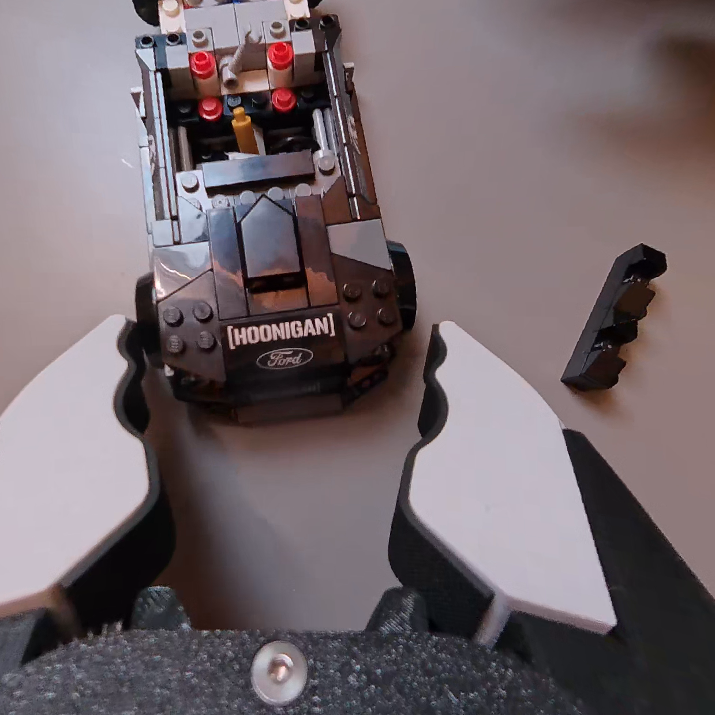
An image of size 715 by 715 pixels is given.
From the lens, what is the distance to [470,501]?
0.252 feet

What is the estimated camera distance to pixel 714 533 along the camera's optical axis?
159mm

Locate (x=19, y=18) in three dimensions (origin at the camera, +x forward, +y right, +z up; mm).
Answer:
(154, -126, 127)

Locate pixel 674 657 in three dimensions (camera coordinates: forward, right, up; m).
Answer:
(0.062, 0.036, -0.035)

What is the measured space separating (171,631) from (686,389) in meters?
0.171

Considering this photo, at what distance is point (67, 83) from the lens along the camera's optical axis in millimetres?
153

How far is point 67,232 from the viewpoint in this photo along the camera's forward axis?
0.143 meters

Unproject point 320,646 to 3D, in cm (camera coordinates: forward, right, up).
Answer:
(5.2, -0.5, -3.2)

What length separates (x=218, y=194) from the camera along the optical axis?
5.10 inches

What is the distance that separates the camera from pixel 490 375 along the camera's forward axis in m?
0.107

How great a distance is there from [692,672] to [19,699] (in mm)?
74

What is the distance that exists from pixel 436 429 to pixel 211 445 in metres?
0.075

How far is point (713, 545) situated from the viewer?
158mm

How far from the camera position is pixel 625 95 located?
0.185 m

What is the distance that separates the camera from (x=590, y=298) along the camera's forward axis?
168 mm
